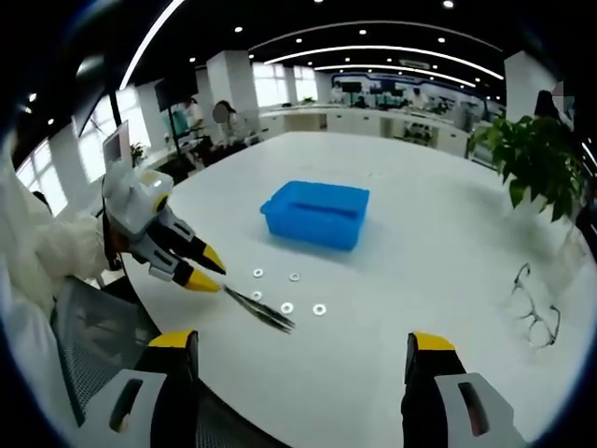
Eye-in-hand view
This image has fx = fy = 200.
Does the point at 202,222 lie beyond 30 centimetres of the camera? yes
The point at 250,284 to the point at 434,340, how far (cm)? 24.3 centimetres
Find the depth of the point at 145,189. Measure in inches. 5.9 inches
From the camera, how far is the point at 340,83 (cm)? 413.5 centimetres
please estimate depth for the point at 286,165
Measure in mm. 622 millimetres
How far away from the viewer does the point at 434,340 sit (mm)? 77 millimetres
